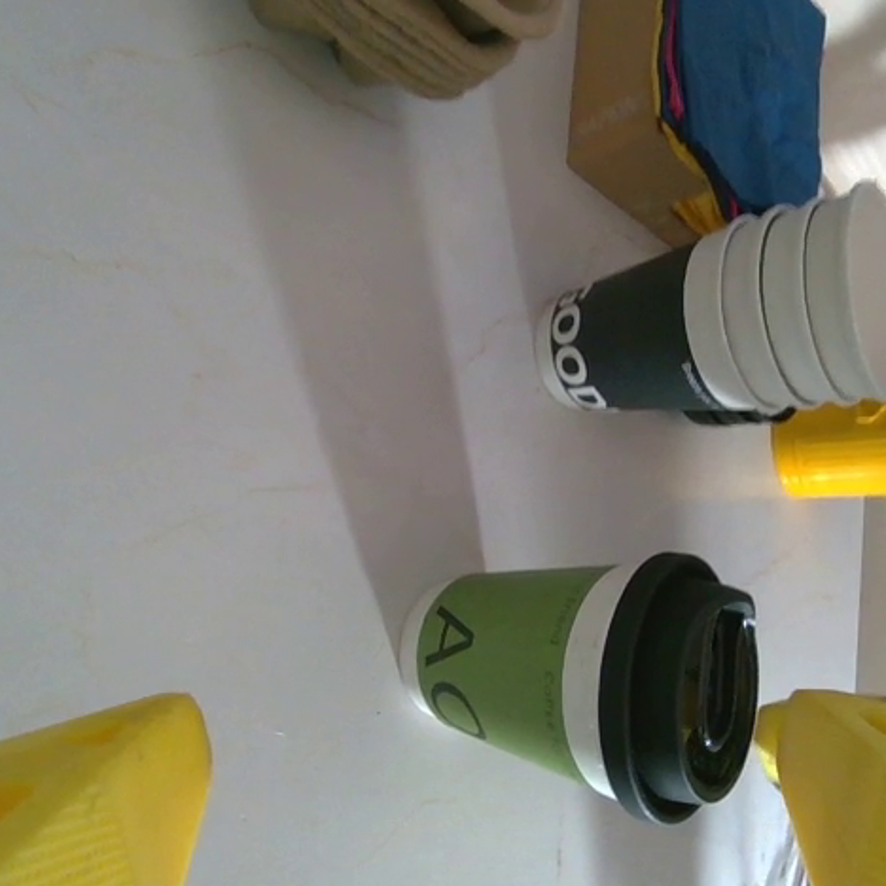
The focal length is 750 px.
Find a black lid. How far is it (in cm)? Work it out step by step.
Pixel: (678, 661)
Edges: (677, 555), (677, 822)
Apparent size = 822 - 555 = 267 px
Real size ≈ 8.5 cm
Distance from the camera = focal length * real size / apparent size = 750 * 8.5 / 267 = 23.9 cm
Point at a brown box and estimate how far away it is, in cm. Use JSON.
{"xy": [620, 152], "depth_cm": 39.7}
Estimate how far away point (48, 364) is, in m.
0.221
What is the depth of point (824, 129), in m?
0.689
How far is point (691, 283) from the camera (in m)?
0.311
